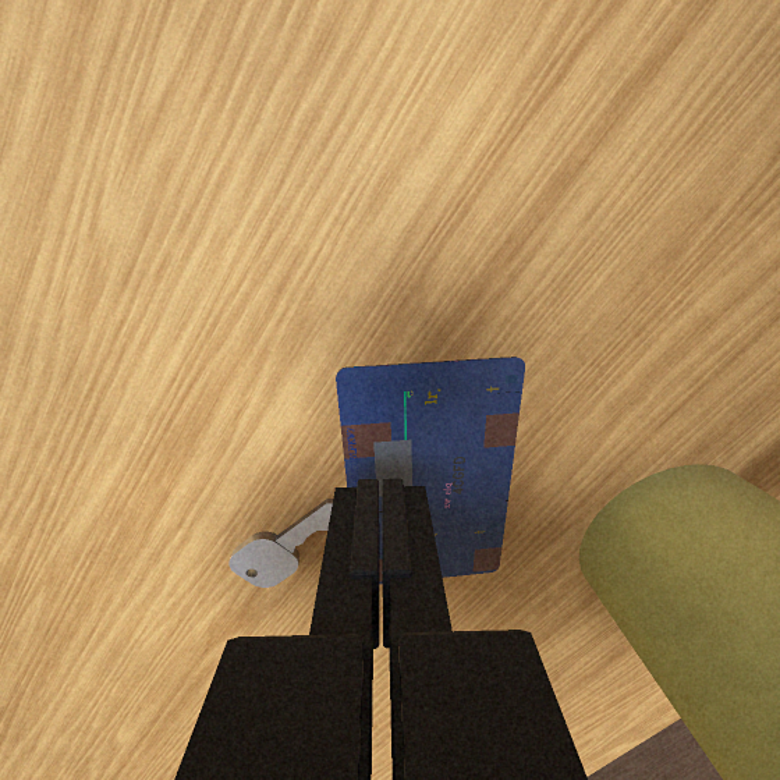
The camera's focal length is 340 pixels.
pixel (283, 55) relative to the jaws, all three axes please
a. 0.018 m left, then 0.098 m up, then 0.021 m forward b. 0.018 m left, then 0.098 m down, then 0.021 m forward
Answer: a. 0.018 m left, then 0.098 m up, then 0.021 m forward
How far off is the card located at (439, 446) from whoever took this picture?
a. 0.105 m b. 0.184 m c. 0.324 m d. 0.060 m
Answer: a. 0.105 m
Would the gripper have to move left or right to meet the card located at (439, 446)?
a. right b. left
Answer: a. right
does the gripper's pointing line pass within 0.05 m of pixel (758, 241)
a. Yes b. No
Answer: b. No
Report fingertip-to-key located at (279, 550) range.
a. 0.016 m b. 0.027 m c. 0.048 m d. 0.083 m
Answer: c. 0.048 m
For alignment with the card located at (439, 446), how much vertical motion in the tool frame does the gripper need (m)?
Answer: 0.006 m up.
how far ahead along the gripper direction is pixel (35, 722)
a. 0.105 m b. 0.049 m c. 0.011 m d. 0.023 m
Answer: c. 0.011 m
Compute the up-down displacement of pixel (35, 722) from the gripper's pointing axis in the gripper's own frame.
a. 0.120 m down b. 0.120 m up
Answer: a. 0.120 m down
